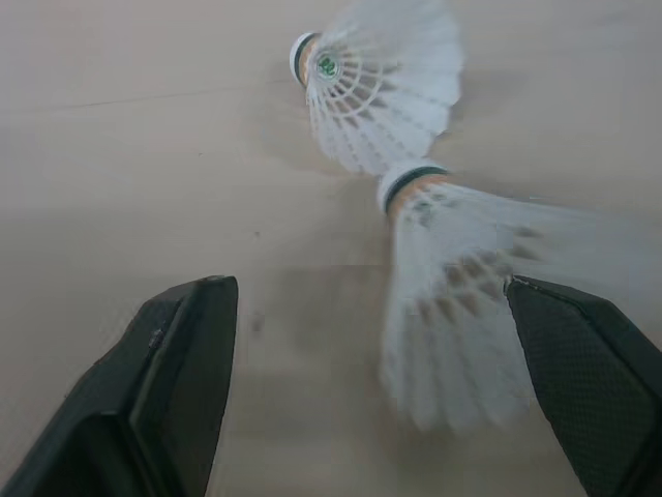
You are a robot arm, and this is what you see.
**Question:** Guess how far the shuttlecock near 455,311 is from the lens. A rough figure will do.
**Answer:** about 10 centimeters

**Question:** Estimate the camera's range to the spot at 567,417. A rough figure will do.
**Answer:** about 7 centimeters

**Question:** What distance is the spot at 269,200 from the camera at? A rough figure will do.
**Answer:** about 15 centimeters

**Question:** What distance is there between the spot at 445,19 and the shuttlecock near 455,311? A rough figure will do.
**Answer:** about 12 centimeters

**Question:** Find the depth of the spot at 444,80. A rough figure will do.
**Answer:** about 15 centimeters

